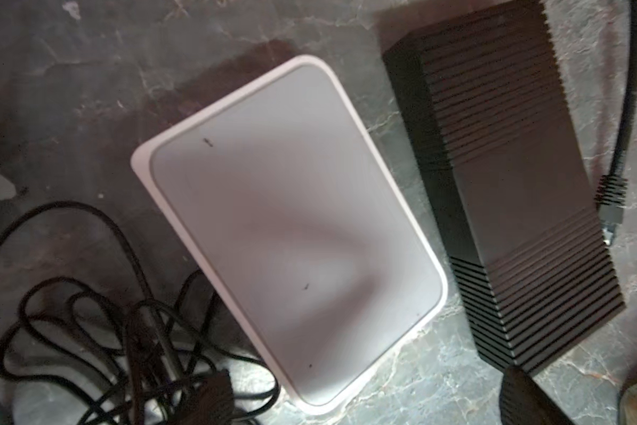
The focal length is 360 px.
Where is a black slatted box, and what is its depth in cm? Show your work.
Position in the image: (474, 68)
Opposite edges: (459, 17), (563, 352)
Span in the image = sqrt((563 - 459)**2 + (352 - 17)**2) = 351 px
Physical span ~ 13.8 cm
Depth = focal length * physical span / span in the image = 360 * 13.8 / 351 = 14.2 cm
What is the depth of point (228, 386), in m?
0.094
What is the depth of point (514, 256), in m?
0.148
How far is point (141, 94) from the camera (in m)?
0.128
